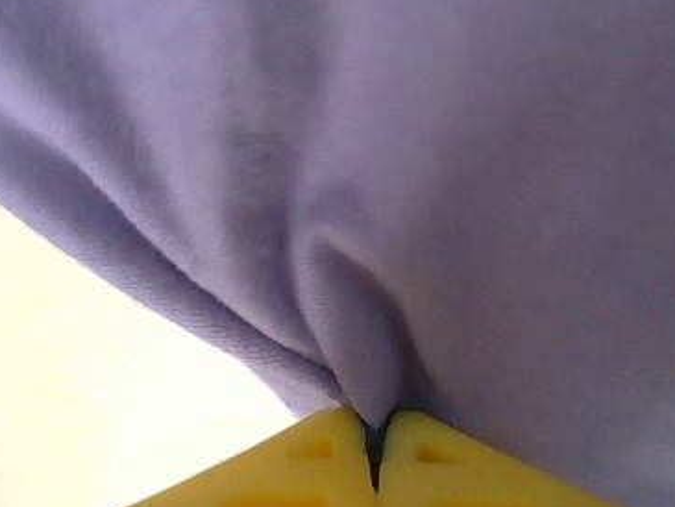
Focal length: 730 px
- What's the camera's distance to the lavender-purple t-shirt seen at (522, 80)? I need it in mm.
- about 73 millimeters
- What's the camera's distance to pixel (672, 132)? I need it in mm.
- about 71 millimeters
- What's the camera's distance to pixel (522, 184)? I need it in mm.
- about 79 millimeters
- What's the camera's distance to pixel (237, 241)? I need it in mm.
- about 94 millimeters
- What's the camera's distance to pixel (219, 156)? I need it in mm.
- about 90 millimeters
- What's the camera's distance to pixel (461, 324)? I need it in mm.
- about 89 millimeters
